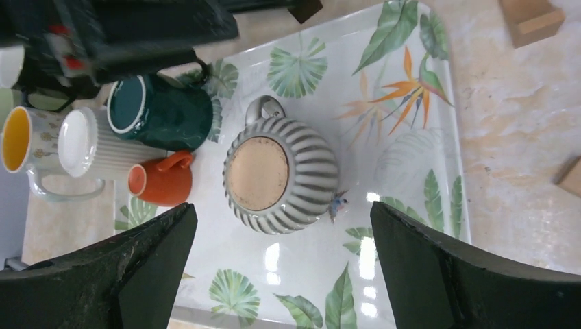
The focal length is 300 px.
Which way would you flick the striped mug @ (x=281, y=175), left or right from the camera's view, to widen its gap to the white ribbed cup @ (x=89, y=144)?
Right
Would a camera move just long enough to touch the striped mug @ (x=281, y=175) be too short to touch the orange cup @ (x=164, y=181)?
Yes
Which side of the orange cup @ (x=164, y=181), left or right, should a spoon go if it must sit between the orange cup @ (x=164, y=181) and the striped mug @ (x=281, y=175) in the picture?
Right
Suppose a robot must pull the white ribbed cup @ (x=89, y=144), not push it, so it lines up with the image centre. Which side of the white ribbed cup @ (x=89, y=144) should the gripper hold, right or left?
Right
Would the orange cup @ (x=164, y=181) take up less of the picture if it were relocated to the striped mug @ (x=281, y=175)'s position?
No
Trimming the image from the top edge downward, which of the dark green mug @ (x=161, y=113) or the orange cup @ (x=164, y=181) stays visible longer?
The orange cup
